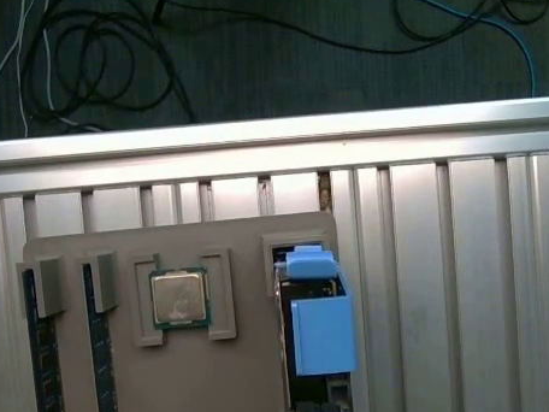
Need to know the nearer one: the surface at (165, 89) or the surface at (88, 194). surface at (88, 194)
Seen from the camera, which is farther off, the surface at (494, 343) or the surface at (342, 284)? surface at (494, 343)
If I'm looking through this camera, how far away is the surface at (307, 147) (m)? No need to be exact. 0.32
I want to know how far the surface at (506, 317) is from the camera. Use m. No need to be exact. 0.31
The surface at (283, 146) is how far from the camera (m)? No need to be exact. 0.32
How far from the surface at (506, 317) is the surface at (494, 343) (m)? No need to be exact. 0.02
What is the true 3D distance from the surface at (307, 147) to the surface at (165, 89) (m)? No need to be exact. 0.94
